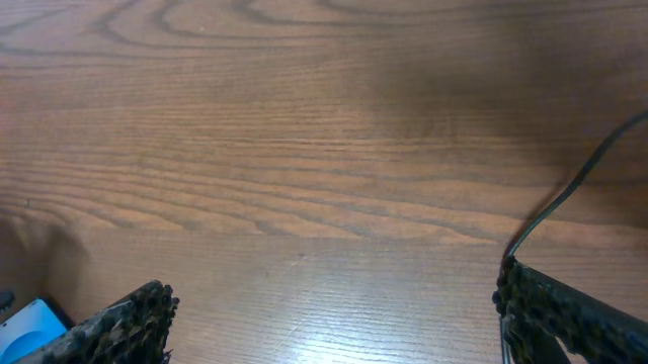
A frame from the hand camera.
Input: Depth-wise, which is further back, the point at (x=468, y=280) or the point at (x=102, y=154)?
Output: the point at (x=102, y=154)
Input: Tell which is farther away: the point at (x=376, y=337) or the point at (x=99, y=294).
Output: the point at (x=99, y=294)
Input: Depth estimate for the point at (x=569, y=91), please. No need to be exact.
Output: 264 mm
